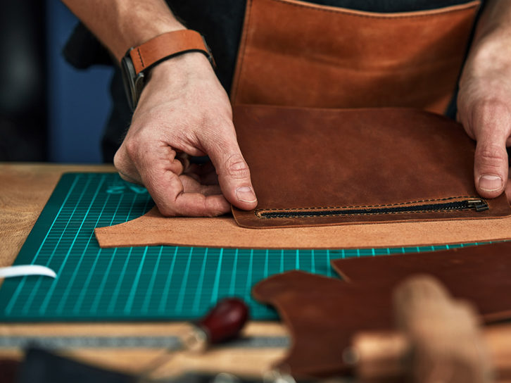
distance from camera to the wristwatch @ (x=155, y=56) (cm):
73.7
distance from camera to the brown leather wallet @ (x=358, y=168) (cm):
72.9
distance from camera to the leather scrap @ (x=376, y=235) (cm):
67.6
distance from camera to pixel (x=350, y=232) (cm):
68.0
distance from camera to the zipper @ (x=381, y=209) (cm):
70.7
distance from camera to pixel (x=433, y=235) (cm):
67.8
